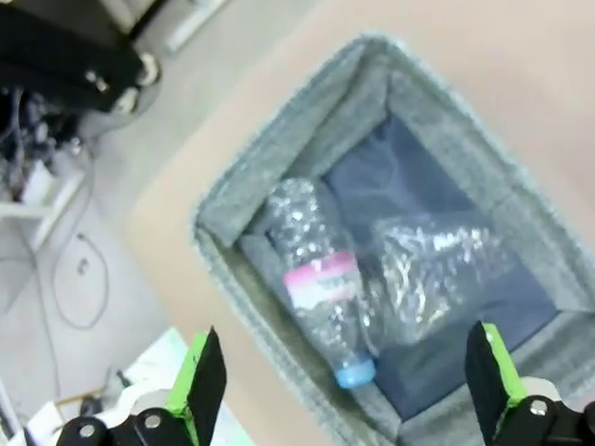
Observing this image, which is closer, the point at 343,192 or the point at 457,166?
the point at 457,166

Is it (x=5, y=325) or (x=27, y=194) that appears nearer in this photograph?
(x=27, y=194)

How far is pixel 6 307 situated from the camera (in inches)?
79.56

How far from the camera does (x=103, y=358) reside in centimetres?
170.4

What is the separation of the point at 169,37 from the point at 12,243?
130.6cm

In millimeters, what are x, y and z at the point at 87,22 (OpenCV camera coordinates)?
(-730, -691, 1331)

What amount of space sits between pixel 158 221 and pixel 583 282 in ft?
1.334

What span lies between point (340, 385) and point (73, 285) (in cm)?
175.8

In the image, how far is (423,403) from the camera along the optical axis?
344 millimetres

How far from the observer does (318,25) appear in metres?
0.403

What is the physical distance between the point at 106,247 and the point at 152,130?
50.5 centimetres

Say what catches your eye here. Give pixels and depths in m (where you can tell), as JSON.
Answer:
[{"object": "pink-labelled bottle", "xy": [323, 285], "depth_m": 0.331}, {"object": "crumpled clear bottle", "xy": [440, 266]}]

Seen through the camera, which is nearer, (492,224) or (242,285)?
(492,224)

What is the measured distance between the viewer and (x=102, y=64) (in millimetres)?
1362

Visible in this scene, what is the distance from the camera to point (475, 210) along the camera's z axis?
1.097 ft

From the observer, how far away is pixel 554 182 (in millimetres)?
315

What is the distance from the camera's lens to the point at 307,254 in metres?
0.338

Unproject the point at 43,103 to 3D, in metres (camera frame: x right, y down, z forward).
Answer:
(-1.221, -0.572, 1.866)
